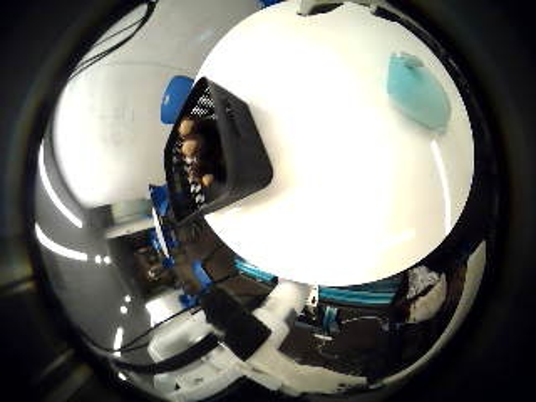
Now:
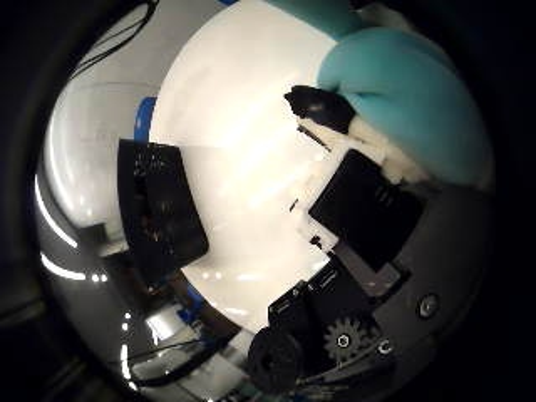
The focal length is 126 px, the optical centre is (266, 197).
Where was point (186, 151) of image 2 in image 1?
[257, 102]
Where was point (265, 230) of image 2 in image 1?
[337, 144]
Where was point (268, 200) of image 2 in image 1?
[340, 124]
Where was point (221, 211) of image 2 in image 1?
[297, 139]
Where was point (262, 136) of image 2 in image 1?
[334, 92]
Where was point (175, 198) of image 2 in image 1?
[251, 130]
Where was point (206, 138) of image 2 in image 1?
[285, 91]
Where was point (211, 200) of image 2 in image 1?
[287, 132]
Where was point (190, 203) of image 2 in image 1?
[260, 139]
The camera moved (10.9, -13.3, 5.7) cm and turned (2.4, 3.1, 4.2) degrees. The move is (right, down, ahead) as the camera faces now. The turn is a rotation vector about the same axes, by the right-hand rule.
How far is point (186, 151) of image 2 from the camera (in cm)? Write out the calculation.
In image 1: (257, 102)
Lens distortion: too large to triangulate
Depth ≈ 22.4 cm
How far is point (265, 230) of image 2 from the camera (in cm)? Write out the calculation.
In image 1: (337, 144)
Lens distortion: too large to triangulate
Depth ≈ 14.6 cm
